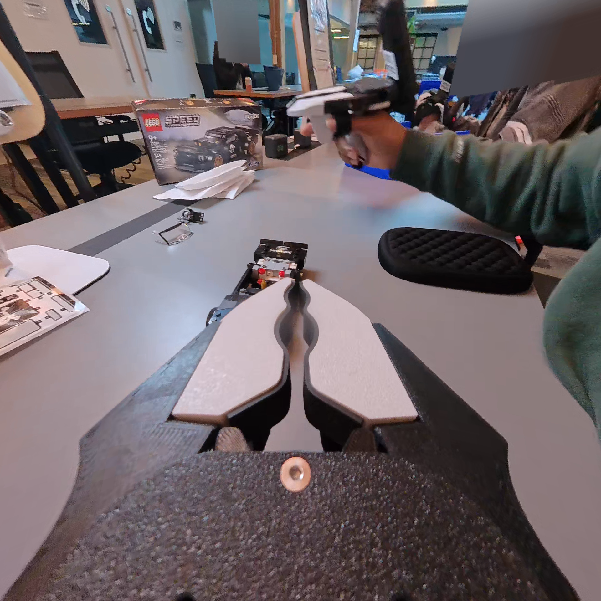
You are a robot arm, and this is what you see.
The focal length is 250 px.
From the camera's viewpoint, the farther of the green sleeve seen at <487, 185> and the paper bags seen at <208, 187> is the paper bags.
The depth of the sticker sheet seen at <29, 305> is 10.1 inches.
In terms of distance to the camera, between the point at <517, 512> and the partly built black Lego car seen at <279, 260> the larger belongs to the partly built black Lego car seen at <279, 260>.
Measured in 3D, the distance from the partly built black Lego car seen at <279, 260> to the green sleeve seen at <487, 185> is 13.0 inches.
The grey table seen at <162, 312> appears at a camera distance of 10.8 inches.
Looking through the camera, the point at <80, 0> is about 131.5 inches away.
